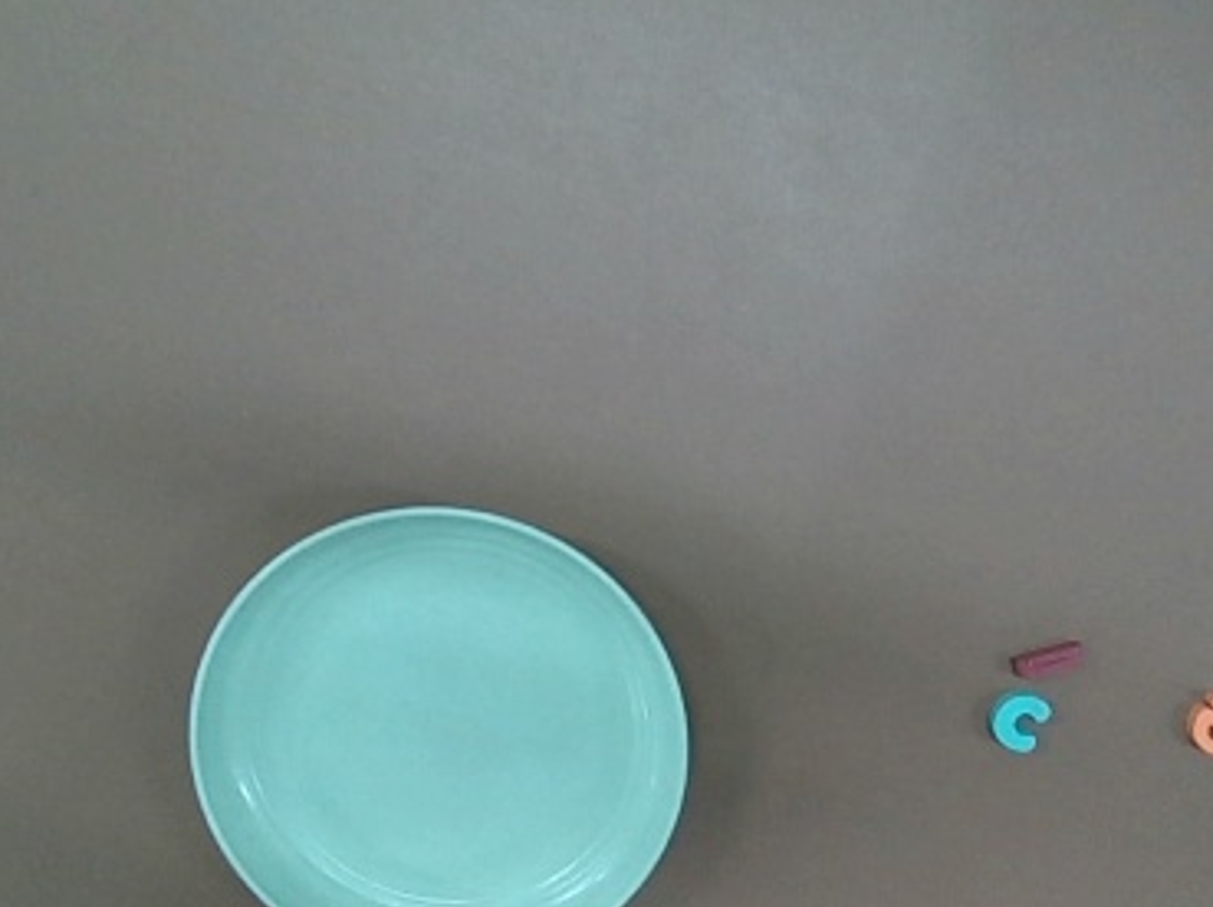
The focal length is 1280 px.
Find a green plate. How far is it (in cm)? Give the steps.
Position in the image: (438, 711)
Edges: (192, 742), (685, 742)
Apparent size = 685 - 192 = 493 px
Real size ≈ 19.6 cm
Distance from the camera = focal length · real size / apparent size = 1280 · 19.6 / 493 = 50.9 cm
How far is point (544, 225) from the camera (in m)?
0.49
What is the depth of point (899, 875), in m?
0.55
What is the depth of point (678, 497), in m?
0.51
